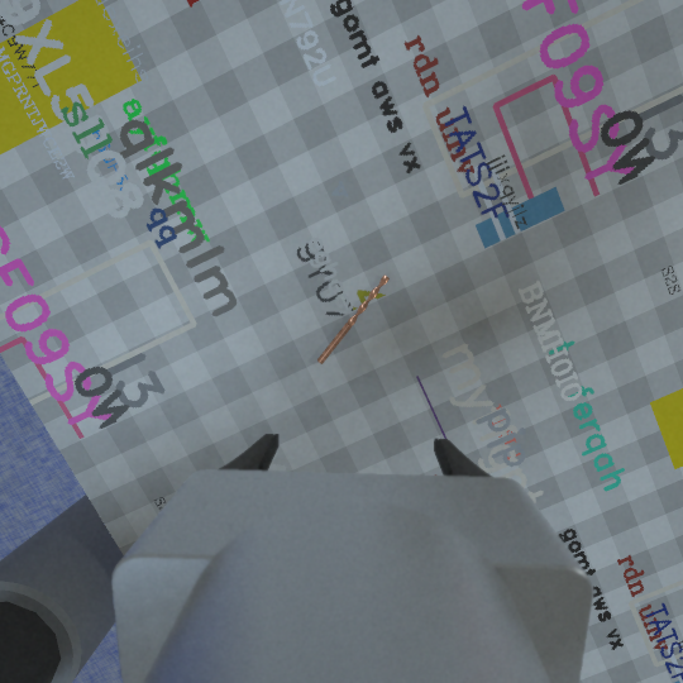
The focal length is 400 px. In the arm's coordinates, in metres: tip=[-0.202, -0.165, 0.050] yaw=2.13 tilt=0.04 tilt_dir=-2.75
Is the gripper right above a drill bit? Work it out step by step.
Drill bit: at (350, 321)
Going straight down, the gripper lands at: (356, 391)
Gap right in the picture ≈ -0.005 m
Gap up in the picture ≈ 0.043 m
Picture right, in the arm's axes = (cos(yaw), sin(yaw)) = (cos(2.13), sin(2.13)) = (-0.531, 0.848)
Picture up, in the arm's axes = (-sin(yaw), cos(yaw)) = (-0.848, -0.531)
Move = gap right × picture right + gap up × picture up = -0.005 × (-0.531, 0.848) + 0.043 × (-0.848, -0.531) = (-0.034, -0.027) m
Target = tip + move = (-0.202, -0.165) + (-0.034, -0.027) = (-0.236, -0.192) m
Distance to move = √((-0.034)² + (-0.027)²) = 0.043 m
Lined up (within 0.02 m)? 0.043 ≥ 0.02, so no
